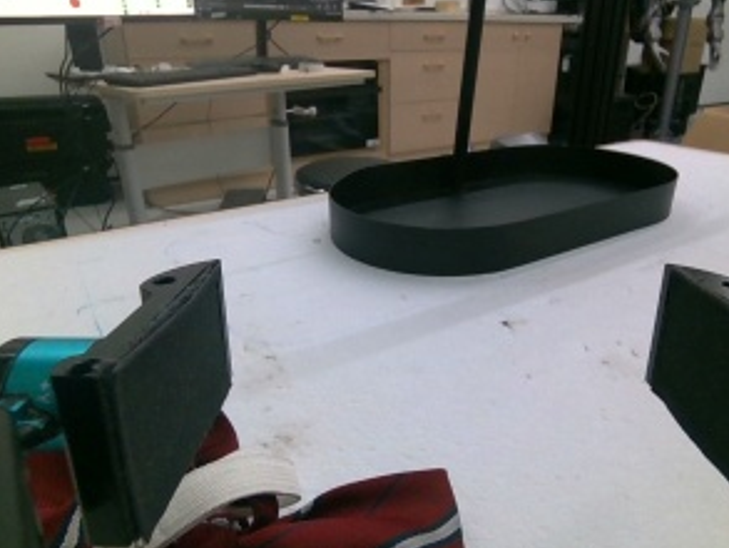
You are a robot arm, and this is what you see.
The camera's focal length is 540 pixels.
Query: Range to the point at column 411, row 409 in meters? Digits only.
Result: 0.21
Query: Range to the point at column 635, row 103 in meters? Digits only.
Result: 3.82
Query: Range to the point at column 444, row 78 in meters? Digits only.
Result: 3.40
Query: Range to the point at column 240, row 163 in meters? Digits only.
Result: 2.05
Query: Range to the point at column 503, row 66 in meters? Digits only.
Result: 3.63
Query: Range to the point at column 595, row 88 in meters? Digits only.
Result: 1.47
